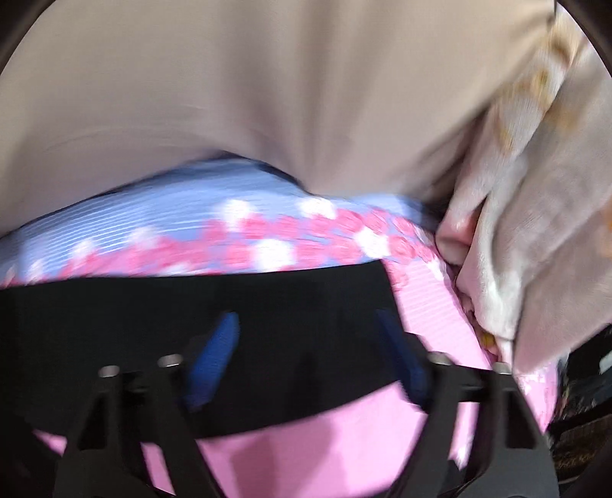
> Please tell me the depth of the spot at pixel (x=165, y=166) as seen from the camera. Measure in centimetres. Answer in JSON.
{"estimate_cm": 22.6}
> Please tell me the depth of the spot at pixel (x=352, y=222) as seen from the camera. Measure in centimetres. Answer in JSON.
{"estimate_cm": 25.1}
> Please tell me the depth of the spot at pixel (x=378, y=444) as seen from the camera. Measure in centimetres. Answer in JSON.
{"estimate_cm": 13.6}
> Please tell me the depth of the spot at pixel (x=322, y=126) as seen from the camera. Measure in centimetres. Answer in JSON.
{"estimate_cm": 19.6}
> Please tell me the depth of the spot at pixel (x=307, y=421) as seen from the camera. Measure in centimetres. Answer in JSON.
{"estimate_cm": 14.0}
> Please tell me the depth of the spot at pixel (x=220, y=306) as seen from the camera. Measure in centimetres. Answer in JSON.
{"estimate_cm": 17.8}
